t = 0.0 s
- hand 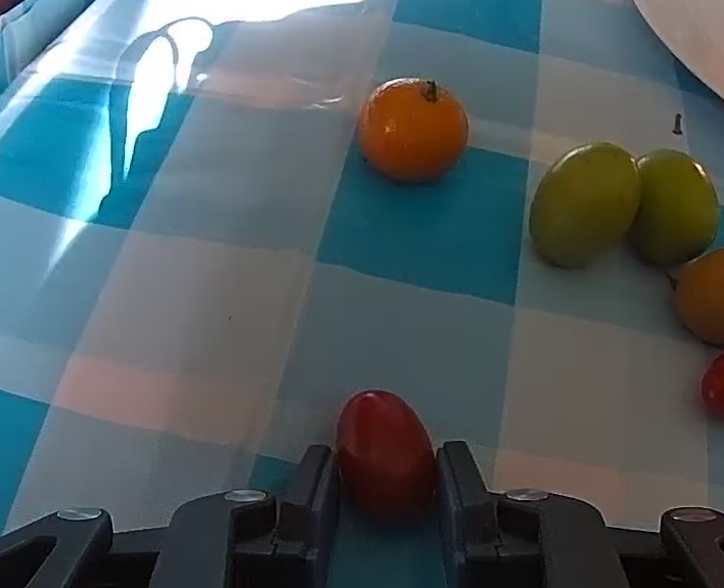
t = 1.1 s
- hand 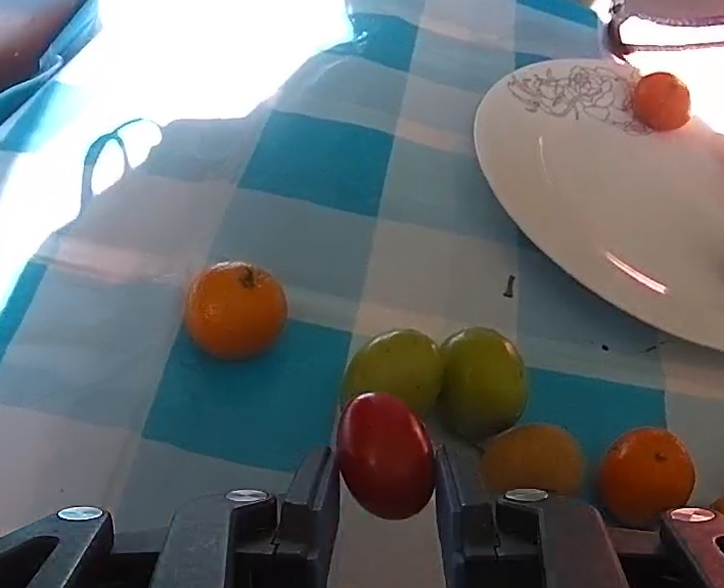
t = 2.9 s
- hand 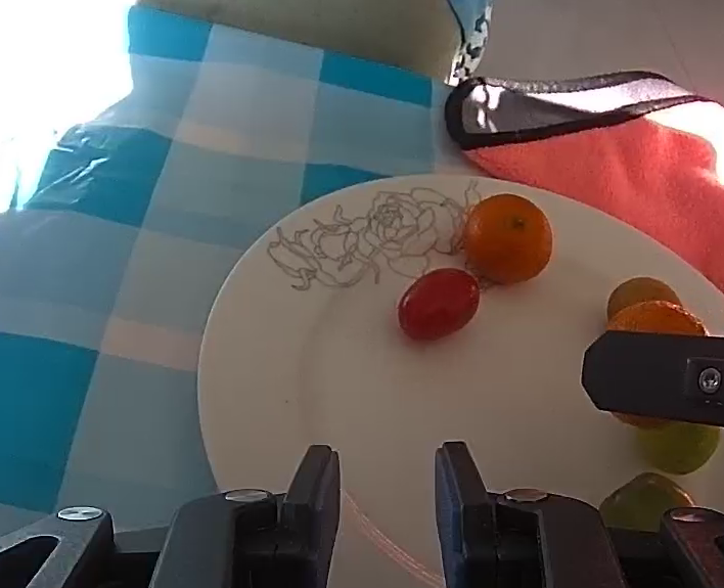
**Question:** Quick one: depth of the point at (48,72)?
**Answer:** 0.318 meters

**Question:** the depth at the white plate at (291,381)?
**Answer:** 0.221 meters

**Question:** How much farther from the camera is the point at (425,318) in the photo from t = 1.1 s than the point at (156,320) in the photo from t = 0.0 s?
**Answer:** 0.069 meters

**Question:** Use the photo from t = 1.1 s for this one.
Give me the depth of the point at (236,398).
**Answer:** 0.232 meters

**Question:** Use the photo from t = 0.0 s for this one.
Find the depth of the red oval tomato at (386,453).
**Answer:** 0.149 meters

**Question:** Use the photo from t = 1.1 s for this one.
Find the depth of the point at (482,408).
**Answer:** 0.221 meters

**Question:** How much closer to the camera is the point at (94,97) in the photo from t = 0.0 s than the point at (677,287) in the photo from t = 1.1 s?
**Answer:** 0.041 meters

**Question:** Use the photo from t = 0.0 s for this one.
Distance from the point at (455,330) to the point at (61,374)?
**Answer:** 0.103 meters

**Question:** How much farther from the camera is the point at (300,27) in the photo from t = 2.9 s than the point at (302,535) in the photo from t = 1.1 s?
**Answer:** 0.263 meters

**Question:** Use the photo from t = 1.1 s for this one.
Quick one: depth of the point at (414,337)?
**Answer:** 0.217 meters

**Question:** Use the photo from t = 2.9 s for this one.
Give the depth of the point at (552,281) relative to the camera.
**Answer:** 0.276 meters

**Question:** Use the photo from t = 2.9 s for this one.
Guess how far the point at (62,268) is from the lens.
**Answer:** 0.245 meters

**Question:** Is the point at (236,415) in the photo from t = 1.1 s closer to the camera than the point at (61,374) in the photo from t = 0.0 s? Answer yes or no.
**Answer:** No

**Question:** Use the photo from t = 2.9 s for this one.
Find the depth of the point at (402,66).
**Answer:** 0.379 meters

